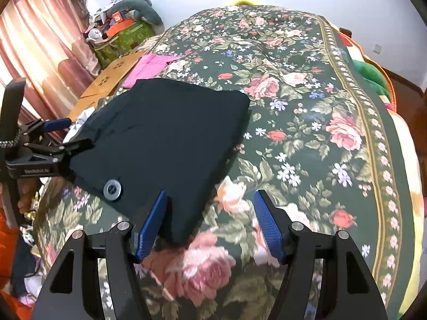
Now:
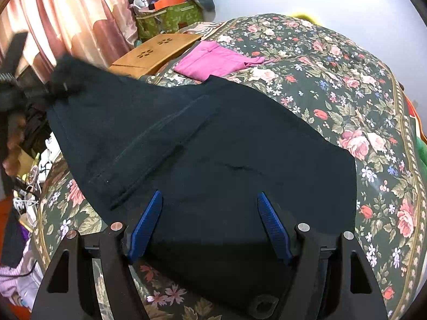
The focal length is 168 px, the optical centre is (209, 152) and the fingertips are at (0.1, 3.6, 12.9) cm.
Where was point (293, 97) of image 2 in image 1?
[198, 72]
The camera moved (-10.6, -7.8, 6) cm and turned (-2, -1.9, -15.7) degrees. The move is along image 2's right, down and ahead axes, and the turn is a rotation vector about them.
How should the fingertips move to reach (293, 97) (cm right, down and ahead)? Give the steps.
Match in image 1: (198, 72)
Lens distortion: too large to triangulate
Depth ≈ 24.3 cm
Right of the camera ≈ 14.0 cm
Down from the camera ≈ -9.2 cm
Offset = (right, down, depth) - fingertips = (14.0, -9.2, 24.3) - (0.1, 3.6, 12.9) = (13.9, -12.8, 11.4) cm
Would closing now pinch that exact spot? no
